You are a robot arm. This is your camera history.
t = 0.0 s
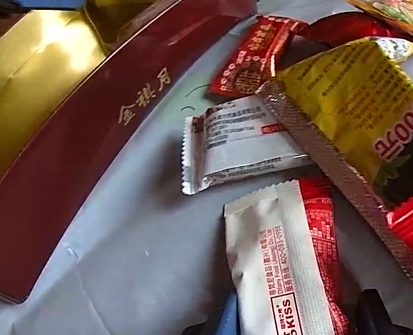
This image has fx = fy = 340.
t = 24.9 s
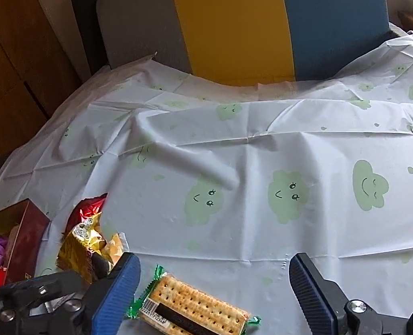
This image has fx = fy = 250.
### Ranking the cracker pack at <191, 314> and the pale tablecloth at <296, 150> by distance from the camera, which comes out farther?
the pale tablecloth

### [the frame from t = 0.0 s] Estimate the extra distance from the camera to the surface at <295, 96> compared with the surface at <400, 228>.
2.2 in

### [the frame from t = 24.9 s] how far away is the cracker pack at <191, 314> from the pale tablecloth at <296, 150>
8.7 in

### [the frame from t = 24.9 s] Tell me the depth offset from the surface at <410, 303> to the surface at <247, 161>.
6.7 in

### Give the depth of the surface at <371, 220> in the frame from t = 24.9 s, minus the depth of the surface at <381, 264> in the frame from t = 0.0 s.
3.4 in

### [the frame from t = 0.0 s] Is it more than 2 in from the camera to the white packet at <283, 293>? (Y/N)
Y

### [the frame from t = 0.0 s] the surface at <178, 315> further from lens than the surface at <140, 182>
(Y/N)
N

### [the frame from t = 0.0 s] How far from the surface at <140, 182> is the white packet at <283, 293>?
4.1 in

